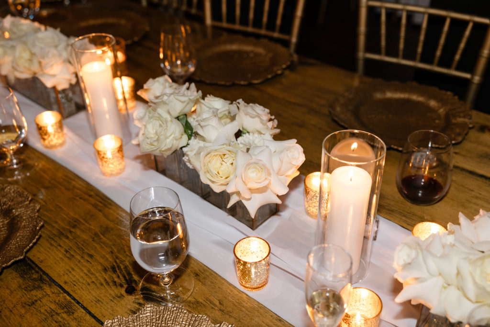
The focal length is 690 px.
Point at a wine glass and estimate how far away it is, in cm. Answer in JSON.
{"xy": [161, 244], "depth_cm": 110.1}
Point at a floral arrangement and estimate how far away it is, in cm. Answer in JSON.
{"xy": [219, 140], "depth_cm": 124.2}
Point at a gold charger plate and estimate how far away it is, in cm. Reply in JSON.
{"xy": [401, 111], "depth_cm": 162.1}
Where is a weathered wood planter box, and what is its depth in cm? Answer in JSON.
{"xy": [206, 192], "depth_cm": 138.5}
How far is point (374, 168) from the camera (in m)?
1.09
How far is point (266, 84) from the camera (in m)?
1.80
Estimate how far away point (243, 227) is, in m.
1.32
